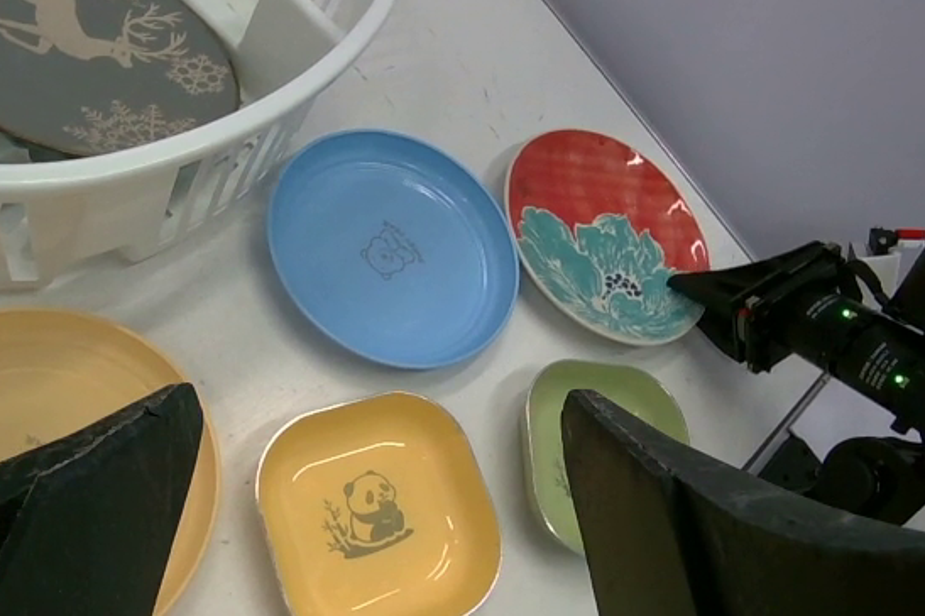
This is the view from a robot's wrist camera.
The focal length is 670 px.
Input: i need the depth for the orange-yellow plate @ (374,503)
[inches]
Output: Approx. 17.0 in.
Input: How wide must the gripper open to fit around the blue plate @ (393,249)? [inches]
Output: Approx. 7.9 in.
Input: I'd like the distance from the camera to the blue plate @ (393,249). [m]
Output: Approx. 0.513 m.
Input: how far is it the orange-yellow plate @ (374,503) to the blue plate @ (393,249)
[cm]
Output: Approx. 19.3 cm.
